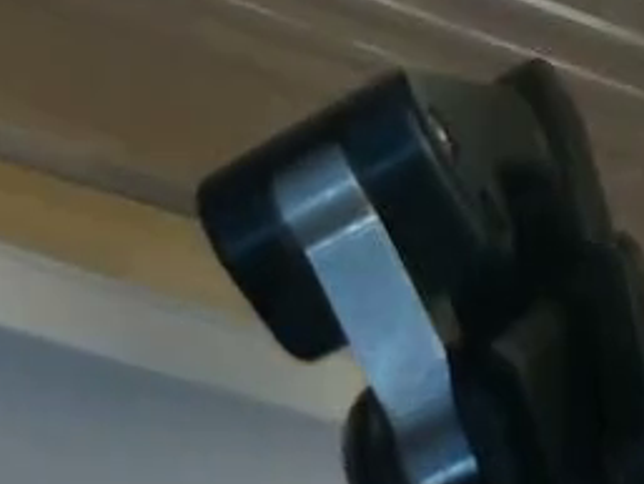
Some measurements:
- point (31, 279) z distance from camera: 357 mm
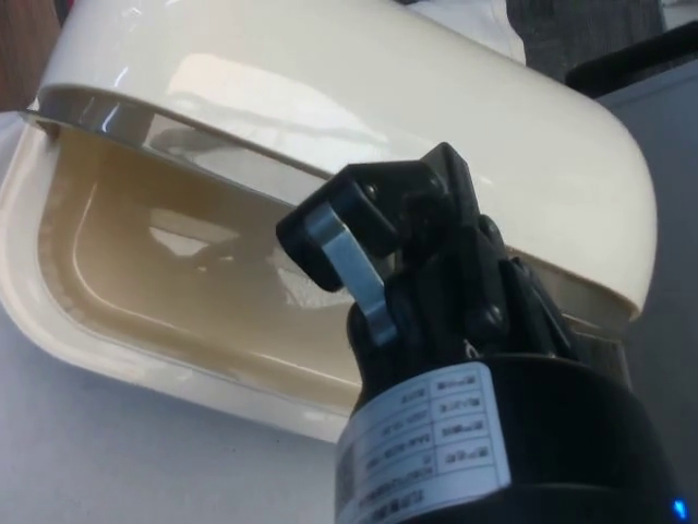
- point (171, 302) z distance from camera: 504 mm
